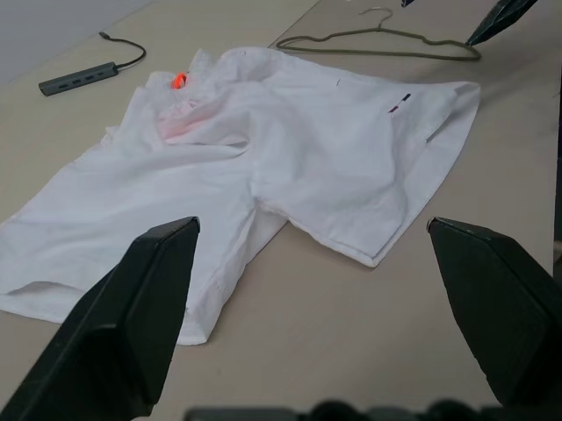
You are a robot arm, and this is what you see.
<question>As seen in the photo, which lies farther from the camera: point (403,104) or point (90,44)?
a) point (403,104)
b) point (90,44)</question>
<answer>b</answer>
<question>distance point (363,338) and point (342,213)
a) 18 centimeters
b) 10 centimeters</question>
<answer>b</answer>
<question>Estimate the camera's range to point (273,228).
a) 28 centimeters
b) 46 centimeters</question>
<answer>a</answer>
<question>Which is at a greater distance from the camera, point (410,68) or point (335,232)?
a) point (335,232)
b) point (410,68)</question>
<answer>b</answer>
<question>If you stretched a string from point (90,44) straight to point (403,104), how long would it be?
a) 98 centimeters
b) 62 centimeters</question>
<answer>b</answer>
